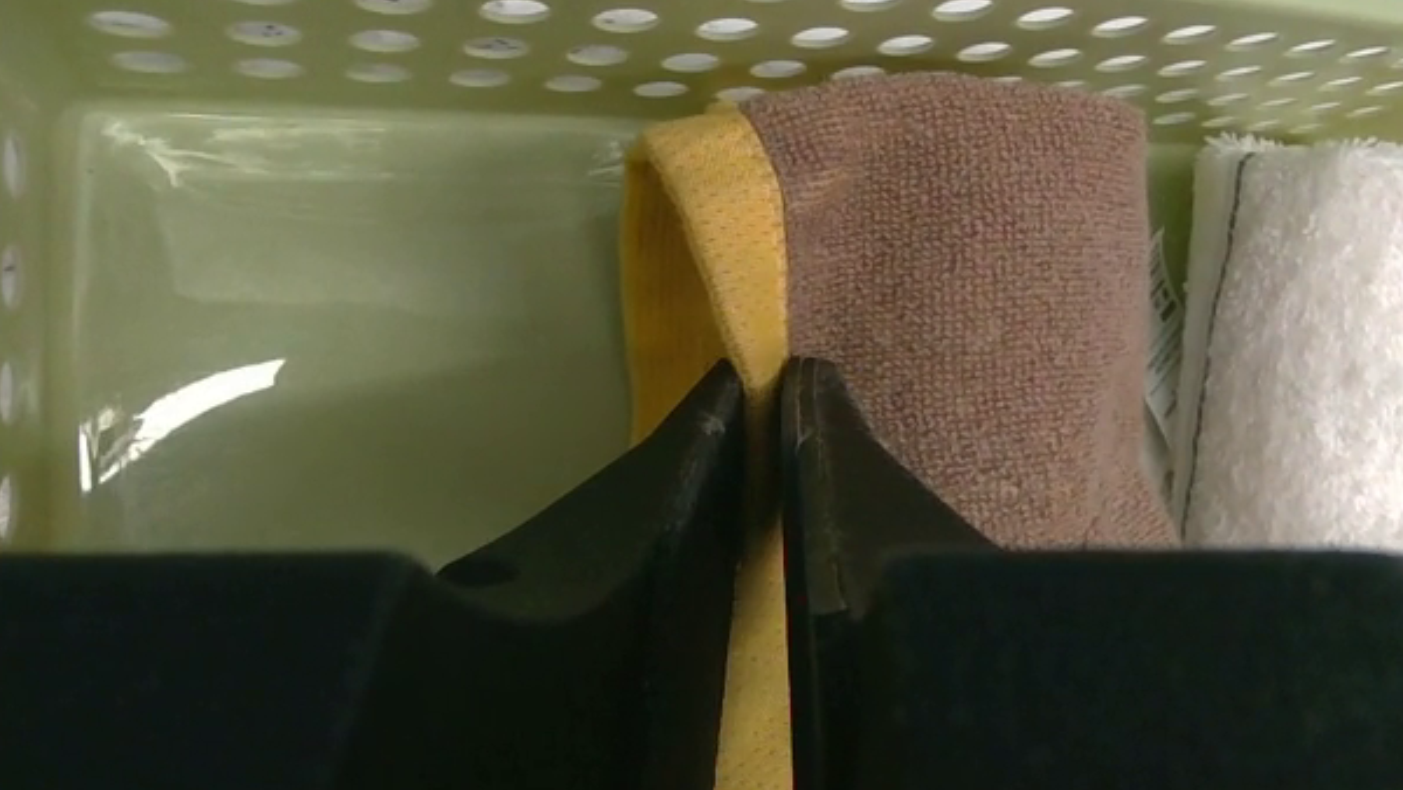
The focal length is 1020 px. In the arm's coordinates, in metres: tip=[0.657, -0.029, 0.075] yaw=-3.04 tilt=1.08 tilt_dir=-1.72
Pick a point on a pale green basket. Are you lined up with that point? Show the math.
Pale green basket: at (218, 316)
Going straight down, the gripper lands at: (664, 385)
Gap right in the image: about -0.074 m
Gap up in the image: about 0.010 m
Image right, in the arm's axes = (cos(yaw), sin(yaw)) = (cos(-3.04), sin(-3.04)) = (-0.995, -0.101)
Image up, in the arm's axes = (-sin(yaw), cos(yaw)) = (0.101, -0.995)
Move = gap right * image right + gap up * image up = -0.074 * (-0.995, -0.101) + 0.010 * (0.101, -0.995) = (0.075, -0.002) m
Target = tip + move = (0.657, -0.029) + (0.075, -0.002) = (0.732, -0.031) m
Distance to move = sqrt(0.075^2 + (-0.002)^2) = 0.075 m
Lined up (within 0.02 m)? 0.075 >= 0.02, so no
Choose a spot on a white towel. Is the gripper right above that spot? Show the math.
White towel: at (1362, 428)
Going straight down, the gripper lands at: (664, 385)
Gap right in the image: about 0.114 m
Gap up in the image: about -0.009 m
Image right, in the arm's axes = (cos(yaw), sin(yaw)) = (cos(-3.04), sin(-3.04)) = (-0.995, -0.101)
Image up, in the arm's axes = (-sin(yaw), cos(yaw)) = (0.101, -0.995)
Move = gap right * image right + gap up * image up = 0.114 * (-0.995, -0.101) + (-0.009) * (0.101, -0.995) = (-0.114, -0.003) m
Target = tip + move = (0.657, -0.029) + (-0.114, -0.003) = (0.543, -0.032) m
Distance to move = sqrt((-0.114)^2 + (-0.003)^2) = 0.114 m
Lined up (within 0.02 m)? 0.114 >= 0.02, so no
